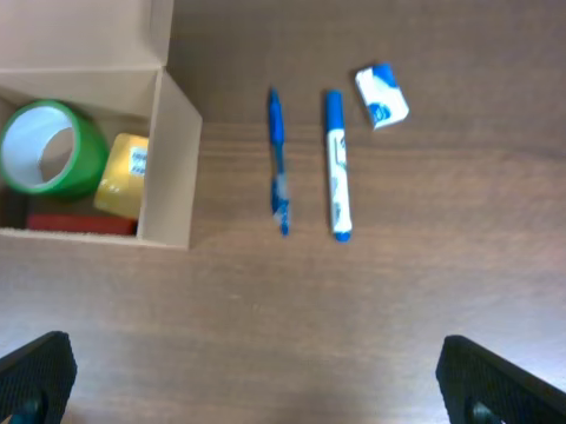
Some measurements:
What's the camera's distance to the eraser @ (382,95)?
1) 35.4 cm
2) 17.8 cm
=> 1
Estimate how far from the lens the marker @ (337,165) is.
1) 66.2 cm
2) 125.1 cm
3) 35.0 cm
=> 3
In this picture, how far from the camera is the spot at pixel (326,107)?
1) 37.3 cm
2) 67.3 cm
=> 1
Quick check: how far is the marker @ (337,165) from the pen @ (278,159)?
1) 16.2 cm
2) 9.5 cm
3) 3.3 cm
4) 5.6 cm
=> 4
I'd like to know the distance between the spot at pixel (494,311) and the eraser @ (382,95).
1) 21.0 cm
2) 42.3 cm
3) 10.4 cm
4) 5.2 cm
=> 1
Estimate how far from the lens the pen @ (278,159) is.
1) 10.8 cm
2) 36.4 cm
3) 19.8 cm
=> 2
How far into the scene is the spot at pixel (541,118), counting from the camera?
1) 35.3 cm
2) 16.7 cm
3) 7.9 cm
=> 1
